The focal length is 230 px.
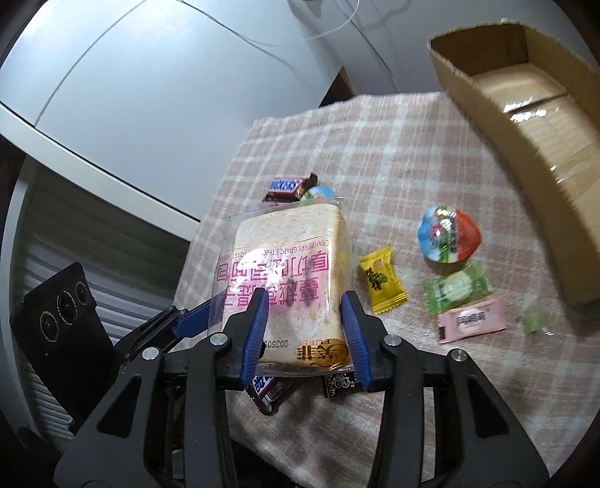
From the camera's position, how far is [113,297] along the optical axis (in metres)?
0.38

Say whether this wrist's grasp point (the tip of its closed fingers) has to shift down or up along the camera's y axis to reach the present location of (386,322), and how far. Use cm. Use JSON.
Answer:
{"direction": "down", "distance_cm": 2.3}

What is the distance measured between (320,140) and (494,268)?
0.23 meters

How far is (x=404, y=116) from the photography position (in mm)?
202

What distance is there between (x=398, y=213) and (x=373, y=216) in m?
0.02

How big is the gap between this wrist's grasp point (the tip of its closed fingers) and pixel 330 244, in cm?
3.6

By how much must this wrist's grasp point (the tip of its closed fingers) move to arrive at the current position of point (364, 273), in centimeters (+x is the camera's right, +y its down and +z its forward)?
(4.6, -1.0, 3.7)

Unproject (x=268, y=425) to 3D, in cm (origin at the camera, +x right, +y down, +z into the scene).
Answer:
(-3.0, 17.3, 15.7)

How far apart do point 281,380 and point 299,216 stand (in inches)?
4.95

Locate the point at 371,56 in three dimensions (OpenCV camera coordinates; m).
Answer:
(0.197, -0.511, 0.484)

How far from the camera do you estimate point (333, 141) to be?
250mm

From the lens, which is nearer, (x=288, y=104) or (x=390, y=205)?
(x=390, y=205)

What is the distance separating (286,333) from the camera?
119 millimetres

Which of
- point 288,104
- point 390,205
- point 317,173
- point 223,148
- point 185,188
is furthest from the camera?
point 288,104

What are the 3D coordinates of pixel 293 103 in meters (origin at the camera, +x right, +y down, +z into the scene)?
(-0.020, -0.314, 0.480)

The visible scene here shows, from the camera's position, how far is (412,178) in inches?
6.88

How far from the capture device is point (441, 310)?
124 millimetres

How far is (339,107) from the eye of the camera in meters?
0.27

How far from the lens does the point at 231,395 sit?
0.640 ft

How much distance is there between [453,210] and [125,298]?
23.60 inches

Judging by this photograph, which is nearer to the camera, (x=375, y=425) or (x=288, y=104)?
(x=375, y=425)

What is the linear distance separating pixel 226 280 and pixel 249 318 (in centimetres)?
6.2

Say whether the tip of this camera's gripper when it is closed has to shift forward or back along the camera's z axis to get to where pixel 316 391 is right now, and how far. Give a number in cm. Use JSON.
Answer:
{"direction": "forward", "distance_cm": 2.2}

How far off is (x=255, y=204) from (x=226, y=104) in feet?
0.77

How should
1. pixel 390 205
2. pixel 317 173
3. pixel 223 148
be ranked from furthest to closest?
pixel 223 148 > pixel 317 173 > pixel 390 205

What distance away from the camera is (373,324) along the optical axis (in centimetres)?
8.7

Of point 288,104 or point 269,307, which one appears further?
point 288,104
